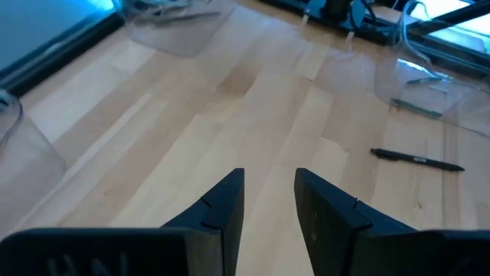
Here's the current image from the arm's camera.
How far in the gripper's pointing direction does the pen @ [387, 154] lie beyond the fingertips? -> 25.2 centimetres
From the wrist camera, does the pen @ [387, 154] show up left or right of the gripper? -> right
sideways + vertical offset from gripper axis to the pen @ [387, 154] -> 20.3 centimetres to the right, 9.4 centimetres down
